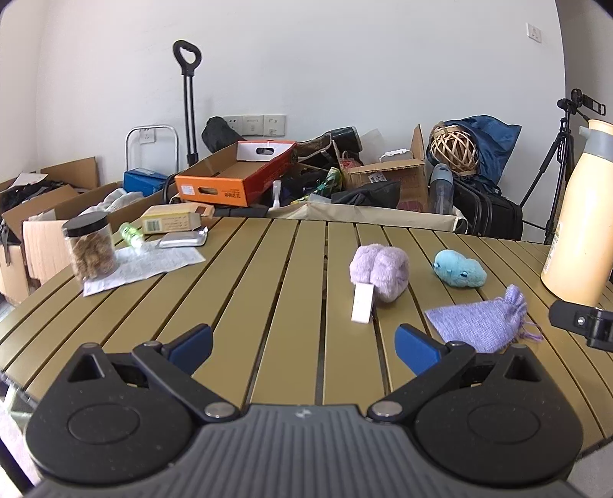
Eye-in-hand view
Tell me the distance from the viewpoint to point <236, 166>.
About 90.9cm.

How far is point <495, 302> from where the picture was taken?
About 28.2cm.

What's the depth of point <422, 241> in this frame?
About 53.8cm.

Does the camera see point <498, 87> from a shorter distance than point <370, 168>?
No.

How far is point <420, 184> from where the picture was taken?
About 72.5cm.

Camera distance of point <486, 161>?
About 84.0cm.

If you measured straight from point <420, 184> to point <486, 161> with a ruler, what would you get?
About 38.4cm.

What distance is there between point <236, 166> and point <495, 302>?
About 85.2cm.

